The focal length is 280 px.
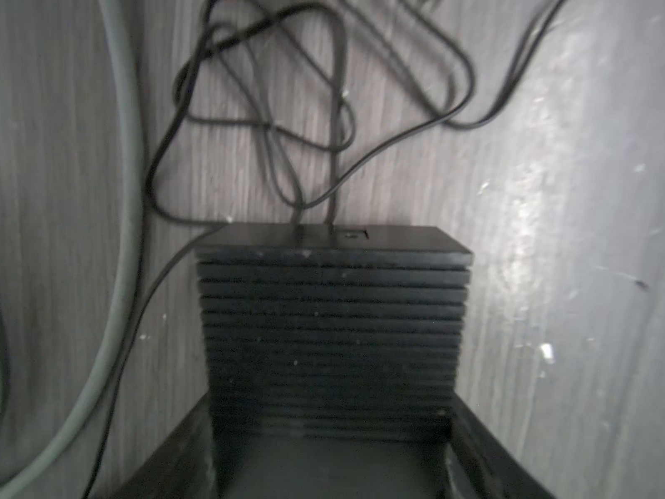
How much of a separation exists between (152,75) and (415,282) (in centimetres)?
10.9

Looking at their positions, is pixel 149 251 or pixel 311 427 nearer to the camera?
pixel 311 427

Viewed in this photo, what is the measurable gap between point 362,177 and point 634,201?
0.297 ft

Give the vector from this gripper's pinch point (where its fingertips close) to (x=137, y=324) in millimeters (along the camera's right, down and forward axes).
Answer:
(-75, -19, 15)

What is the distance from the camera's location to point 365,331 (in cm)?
6.8

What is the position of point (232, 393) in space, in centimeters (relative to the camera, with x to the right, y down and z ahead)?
(-2.6, 3.5, 7.4)

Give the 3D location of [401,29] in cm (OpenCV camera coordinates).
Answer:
(2.2, -6.7, 8.9)

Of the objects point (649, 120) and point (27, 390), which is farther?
point (27, 390)

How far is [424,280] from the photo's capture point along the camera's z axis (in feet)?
0.211

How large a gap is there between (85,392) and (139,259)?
57mm

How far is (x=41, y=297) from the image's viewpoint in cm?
11.1

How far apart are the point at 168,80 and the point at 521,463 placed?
0.188 m

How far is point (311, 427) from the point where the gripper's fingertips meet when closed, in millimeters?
20

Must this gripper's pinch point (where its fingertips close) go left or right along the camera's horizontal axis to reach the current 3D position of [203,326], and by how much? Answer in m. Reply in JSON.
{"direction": "left", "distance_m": 0.029}

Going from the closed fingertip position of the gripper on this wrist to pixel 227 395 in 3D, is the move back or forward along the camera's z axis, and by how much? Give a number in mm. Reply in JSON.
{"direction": "back", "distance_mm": 21}

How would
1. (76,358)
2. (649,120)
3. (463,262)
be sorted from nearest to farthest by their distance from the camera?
(463,262) → (649,120) → (76,358)

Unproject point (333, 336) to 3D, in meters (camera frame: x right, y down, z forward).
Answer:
(0.000, 0.020, 0.068)

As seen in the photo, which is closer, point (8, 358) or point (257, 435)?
point (257, 435)

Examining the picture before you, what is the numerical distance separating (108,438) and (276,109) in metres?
0.146

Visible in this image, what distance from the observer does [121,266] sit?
0.348 ft

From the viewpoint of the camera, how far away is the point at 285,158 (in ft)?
0.319

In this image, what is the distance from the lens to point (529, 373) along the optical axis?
0.107m

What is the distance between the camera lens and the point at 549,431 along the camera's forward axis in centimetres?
11.0

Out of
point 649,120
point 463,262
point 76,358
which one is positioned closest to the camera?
point 463,262

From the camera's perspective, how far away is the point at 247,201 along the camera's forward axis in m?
0.100

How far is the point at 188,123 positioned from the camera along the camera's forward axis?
97mm

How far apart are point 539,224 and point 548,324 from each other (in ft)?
0.113
